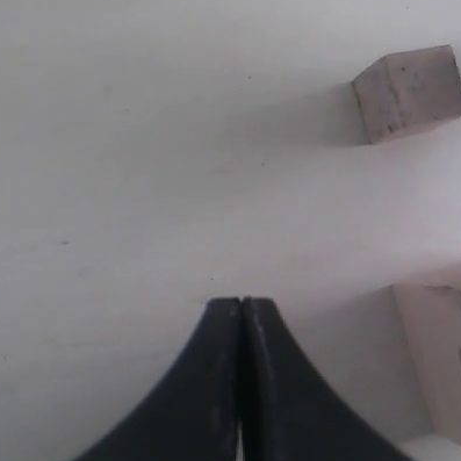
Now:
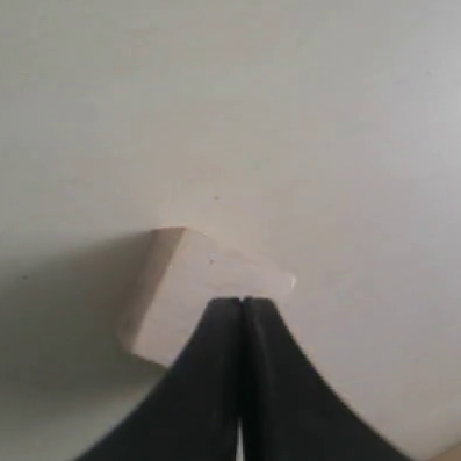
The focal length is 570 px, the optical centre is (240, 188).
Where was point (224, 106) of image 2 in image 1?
[252, 18]
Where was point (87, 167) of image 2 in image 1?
[160, 49]
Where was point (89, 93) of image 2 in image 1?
[163, 4]
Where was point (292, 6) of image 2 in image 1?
out of view
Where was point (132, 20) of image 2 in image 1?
out of view
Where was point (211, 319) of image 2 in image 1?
on the gripper
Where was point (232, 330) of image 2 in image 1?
on the gripper
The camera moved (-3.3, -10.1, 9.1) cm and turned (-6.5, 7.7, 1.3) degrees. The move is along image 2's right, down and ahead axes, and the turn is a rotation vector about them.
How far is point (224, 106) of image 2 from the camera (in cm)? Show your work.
Same point in image 1: (252, 18)
Lens distortion: small
With the camera's turn undone = (252, 18) rotated by (6.5, -7.7, -1.3) degrees = (169, -56)
Shift in y = -56 - 106 = -162 px
Pixels from centre = -56 - 188 = -244 px
Depth = (focal length * move down - pixels from centre * move ahead) / shift = (570 * (-10.1) - (-244) * 9.1) / (-162) = (-5757 - (-2220.4)) / (-162) = -3536.6 / (-162) = 21.8 cm
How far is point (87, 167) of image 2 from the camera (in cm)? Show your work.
Same point in image 1: (160, 49)
Lens distortion: small
With the camera's turn undone = (160, 49) rotated by (6.5, -7.7, -1.3) degrees = (71, -24)
Shift in y = -24 - 167 = -191 px
Pixels from centre = -24 - 188 = -212 px
Depth = (focal length * move down - pixels from centre * move ahead) / shift = (570 * (-10.1) - (-212) * 9.1) / (-191) = (-5757 - (-1929.2)) / (-191) = -3827.8 / (-191) = 20.0 cm
